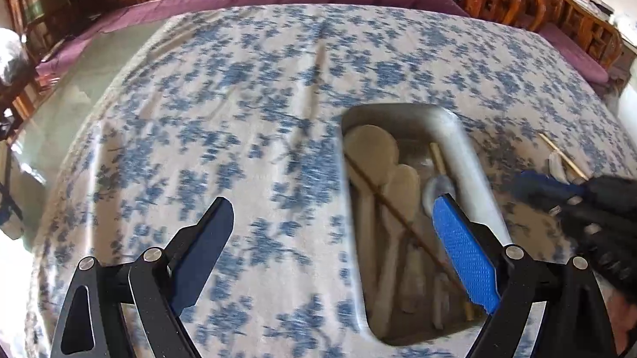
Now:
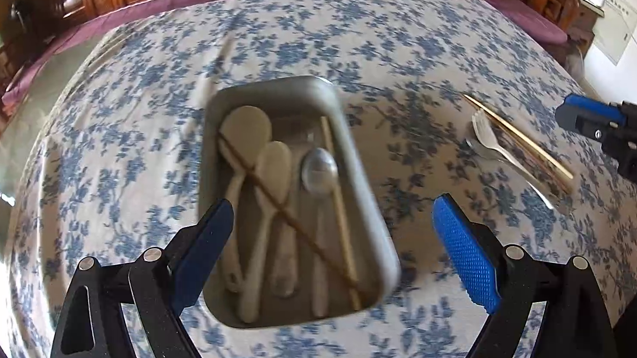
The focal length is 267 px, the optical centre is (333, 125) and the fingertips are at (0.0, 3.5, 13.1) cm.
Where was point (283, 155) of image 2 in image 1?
[411, 179]
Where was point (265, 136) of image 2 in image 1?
[392, 158]
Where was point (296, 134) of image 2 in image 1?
[411, 157]
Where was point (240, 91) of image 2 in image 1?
[366, 109]
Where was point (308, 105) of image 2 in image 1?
[424, 131]
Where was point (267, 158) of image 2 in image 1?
[394, 180]
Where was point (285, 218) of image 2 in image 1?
[414, 239]
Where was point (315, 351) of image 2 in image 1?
out of view
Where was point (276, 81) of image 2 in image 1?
[399, 104]
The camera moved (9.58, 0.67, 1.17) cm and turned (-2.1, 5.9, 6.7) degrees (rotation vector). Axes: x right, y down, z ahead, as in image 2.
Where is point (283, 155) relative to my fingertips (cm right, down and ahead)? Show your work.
Match in image 1: (411, 179)
Lens distortion: small
With the camera's turn undone = (411, 179) rotated by (2.1, -5.9, -6.7) degrees = (387, 160)
Disparity in x = 387 − 283 = 104 px
Pixels from centre = 387 − 333 = 54 px
Depth = (focal length × move right − pixels from centre × move ahead) ÷ disparity = (267 × 9.58 − 54 × 1.17) ÷ 104 = (2557.86 − 63.18) ÷ 104 = 2494.68 ÷ 104 = 24.0 cm
Right of the camera = (x − centre x) × depth ÷ focal length = (283 − 333) × 24.0 ÷ 267 = -4.5 cm
Down from the camera = (y − centre y) × depth ÷ focal length = (155 − 125) × 24.0 ÷ 267 = 2.7 cm
From the fingertips = (right, down, depth) − fingertips = (-4.5, 2.7, 24.0) − (0.0, 3.5, 13.1) = (-4.5, -0.8, 10.9) cm
If I closed now, would that point be between the fingertips? no
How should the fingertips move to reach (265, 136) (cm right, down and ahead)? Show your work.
Match in image 1: (392, 158)
Lens distortion: small
With the camera's turn undone = (392, 158) rotated by (2.1, -5.9, -6.7) degrees = (366, 142)
Disparity in x = 366 − 265 = 101 px
Pixels from centre = 366 − 333 = 33 px
Depth = (focal length × move right − pixels from centre × move ahead) ÷ disparity = (267 × 9.58 − 33 × 1.17) ÷ 101 = (2557.86 − 38.61) ÷ 101 = 2519.25 ÷ 101 = 24.9 cm
Right of the camera ≈ -6.6 cm
Down from the camera ≈ 1.1 cm
From the fingertips = (right, down, depth) − fingertips = (-6.6, 1.1, 24.9) − (0.0, 3.5, 13.1) = (-6.6, -2.4, 11.8) cm
If I closed now, would that point be between the fingertips? no
